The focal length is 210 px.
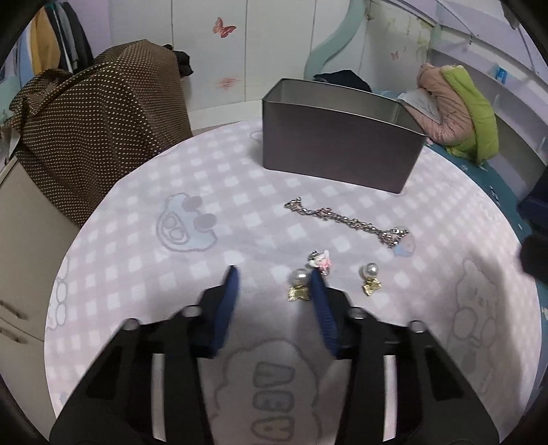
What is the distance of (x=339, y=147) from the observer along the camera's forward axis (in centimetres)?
16.2

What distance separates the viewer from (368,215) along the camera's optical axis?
0.163 metres

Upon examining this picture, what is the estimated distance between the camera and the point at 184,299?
11.6 cm

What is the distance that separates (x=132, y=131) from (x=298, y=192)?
45.6 cm

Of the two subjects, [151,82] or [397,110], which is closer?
[397,110]

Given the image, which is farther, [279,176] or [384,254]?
[279,176]

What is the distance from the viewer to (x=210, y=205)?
16.5 cm

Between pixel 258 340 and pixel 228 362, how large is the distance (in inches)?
0.84

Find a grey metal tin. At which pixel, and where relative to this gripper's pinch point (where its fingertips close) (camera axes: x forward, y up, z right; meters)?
[343, 144], offset (0.028, 0.097, 0.056)

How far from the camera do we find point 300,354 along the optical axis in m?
0.098

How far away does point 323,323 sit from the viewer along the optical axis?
83 millimetres

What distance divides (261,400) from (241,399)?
0.033 ft

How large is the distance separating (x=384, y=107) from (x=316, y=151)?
0.120m

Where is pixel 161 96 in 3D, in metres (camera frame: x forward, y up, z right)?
(0.502, 0.386, -0.351)

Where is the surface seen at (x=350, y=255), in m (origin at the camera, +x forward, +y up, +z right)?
(0.140, -0.024, 0.053)

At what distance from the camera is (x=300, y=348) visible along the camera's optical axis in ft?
0.331

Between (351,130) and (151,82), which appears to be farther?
(151,82)

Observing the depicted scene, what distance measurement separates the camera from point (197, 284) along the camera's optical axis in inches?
4.84

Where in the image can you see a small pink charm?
[322, 262]

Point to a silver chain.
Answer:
(346, 221)
